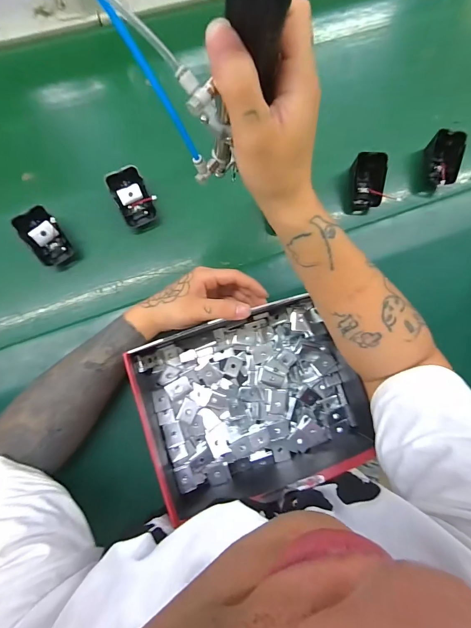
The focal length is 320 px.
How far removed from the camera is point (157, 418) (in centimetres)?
38.1

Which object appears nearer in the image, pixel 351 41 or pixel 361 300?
pixel 361 300

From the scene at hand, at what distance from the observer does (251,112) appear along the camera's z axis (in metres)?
0.182

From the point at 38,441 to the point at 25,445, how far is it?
0.011 metres

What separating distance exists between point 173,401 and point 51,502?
14.9cm

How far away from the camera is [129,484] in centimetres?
41.5

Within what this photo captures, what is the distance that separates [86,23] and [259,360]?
53.2 centimetres

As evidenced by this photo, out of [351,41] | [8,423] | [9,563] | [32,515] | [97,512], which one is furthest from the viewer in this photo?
[351,41]

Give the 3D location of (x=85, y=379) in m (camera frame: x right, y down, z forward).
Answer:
(-0.159, 0.069, 0.342)

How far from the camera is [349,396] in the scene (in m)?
0.409

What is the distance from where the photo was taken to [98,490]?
0.391 m

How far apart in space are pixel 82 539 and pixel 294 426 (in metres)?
0.253

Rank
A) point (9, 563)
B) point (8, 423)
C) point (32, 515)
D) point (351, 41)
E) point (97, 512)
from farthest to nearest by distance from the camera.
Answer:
point (351, 41) > point (97, 512) > point (8, 423) > point (32, 515) > point (9, 563)

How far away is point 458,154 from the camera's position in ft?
1.518

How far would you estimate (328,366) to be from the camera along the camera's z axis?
0.403 metres

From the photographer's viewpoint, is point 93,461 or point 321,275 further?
point 93,461

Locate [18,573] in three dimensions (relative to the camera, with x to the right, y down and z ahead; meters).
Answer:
(-0.153, 0.183, 0.225)

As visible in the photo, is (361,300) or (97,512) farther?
(97,512)

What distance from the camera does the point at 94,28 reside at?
0.465 meters

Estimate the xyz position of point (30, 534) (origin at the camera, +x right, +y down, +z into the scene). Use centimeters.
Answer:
(-15.9, 17.1, 24.9)

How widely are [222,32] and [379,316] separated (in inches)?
9.30

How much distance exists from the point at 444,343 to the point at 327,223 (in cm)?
36.5

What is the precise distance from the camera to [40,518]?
26.6 cm
